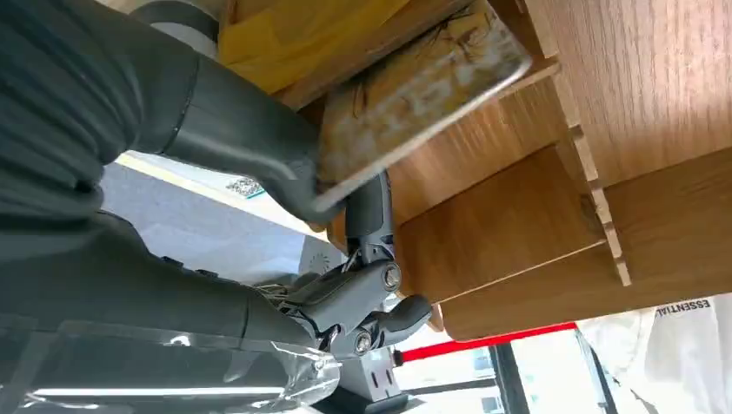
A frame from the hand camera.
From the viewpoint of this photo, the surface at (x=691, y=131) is 165 mm away.
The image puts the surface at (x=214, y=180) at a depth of 226 mm.
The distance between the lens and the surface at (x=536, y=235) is 170 mm.
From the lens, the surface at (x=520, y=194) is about 180 mm away.
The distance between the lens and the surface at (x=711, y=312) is 650 mm.
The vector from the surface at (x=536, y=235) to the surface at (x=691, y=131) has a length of 81 mm.
